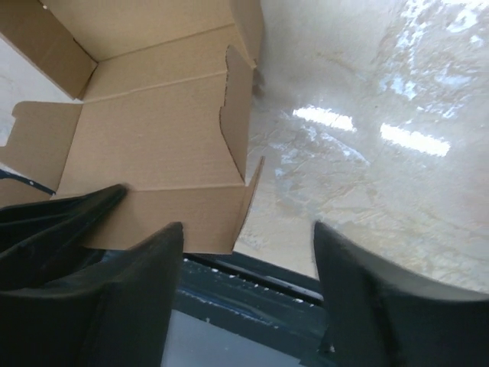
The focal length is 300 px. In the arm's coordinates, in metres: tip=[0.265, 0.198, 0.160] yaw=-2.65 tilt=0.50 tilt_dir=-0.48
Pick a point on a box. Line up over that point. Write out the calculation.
Box: at (158, 70)
Where the gripper would land: (297, 137)
Offset right in the image ≈ -0.114 m
Offset up in the image ≈ 0.058 m
Image right, in the arm's axes = (cos(yaw), sin(yaw)) = (cos(-2.65), sin(-2.65)) = (-0.882, -0.472)
Image up, in the arm's axes = (-sin(yaw), cos(yaw)) = (0.472, -0.882)
Move = offset right * image right + offset up * image up = -0.114 * (-0.882, -0.472) + 0.058 * (0.472, -0.882) = (0.128, 0.003) m
New position = tip + move = (0.265, 0.198) + (0.128, 0.003) = (0.393, 0.201) m
Length of the move = sqrt(0.128^2 + 0.003^2) = 0.128 m
Lined up already (within 0.02 m)? 0.128 >= 0.02, so no
